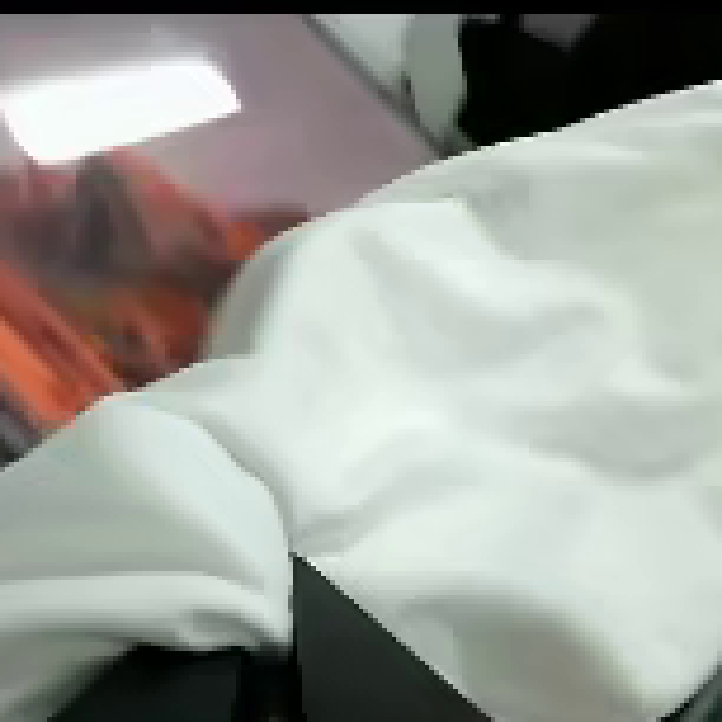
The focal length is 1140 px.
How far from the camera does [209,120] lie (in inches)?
39.10

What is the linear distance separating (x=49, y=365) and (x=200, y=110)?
1.142 feet

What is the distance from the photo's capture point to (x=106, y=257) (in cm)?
82.6

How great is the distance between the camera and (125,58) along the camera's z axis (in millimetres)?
997

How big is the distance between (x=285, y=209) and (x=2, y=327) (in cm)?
29.9

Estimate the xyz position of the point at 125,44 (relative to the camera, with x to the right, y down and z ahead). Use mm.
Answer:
(-209, -281, 1011)

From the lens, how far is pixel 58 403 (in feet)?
2.367

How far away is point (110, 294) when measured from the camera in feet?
2.639

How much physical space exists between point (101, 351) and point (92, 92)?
285 mm

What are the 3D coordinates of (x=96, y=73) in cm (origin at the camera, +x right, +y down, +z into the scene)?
(-22.4, -24.5, 96.4)

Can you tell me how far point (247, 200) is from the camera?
0.946 meters

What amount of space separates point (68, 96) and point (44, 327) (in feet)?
0.851

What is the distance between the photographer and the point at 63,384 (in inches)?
28.86

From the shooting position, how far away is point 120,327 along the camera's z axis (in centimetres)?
79.0

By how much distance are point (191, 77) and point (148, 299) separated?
0.959 ft

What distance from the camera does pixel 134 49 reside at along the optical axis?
1015mm

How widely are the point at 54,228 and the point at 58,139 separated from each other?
0.103 metres

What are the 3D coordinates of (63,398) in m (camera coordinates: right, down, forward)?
(-0.193, 0.024, 0.726)
